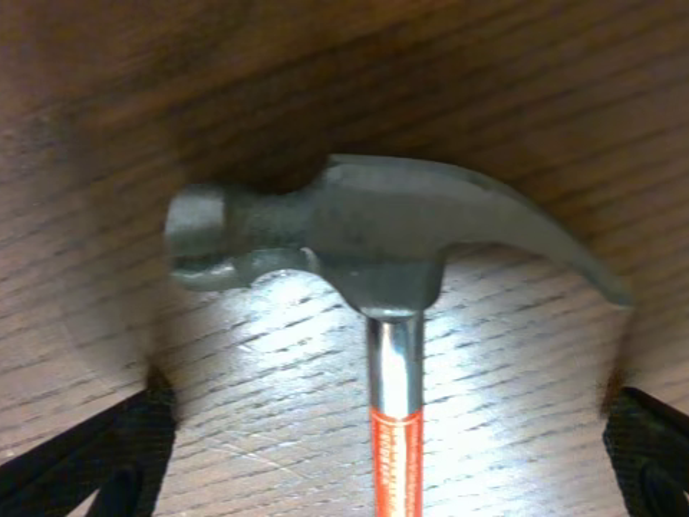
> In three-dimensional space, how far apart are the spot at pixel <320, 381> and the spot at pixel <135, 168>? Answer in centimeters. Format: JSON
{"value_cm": 5.0}
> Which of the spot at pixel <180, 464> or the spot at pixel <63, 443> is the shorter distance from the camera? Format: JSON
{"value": "spot at pixel <63, 443>"}
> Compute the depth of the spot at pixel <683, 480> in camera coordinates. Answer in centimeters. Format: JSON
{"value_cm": 6.6}
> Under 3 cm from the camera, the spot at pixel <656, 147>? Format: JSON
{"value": false}
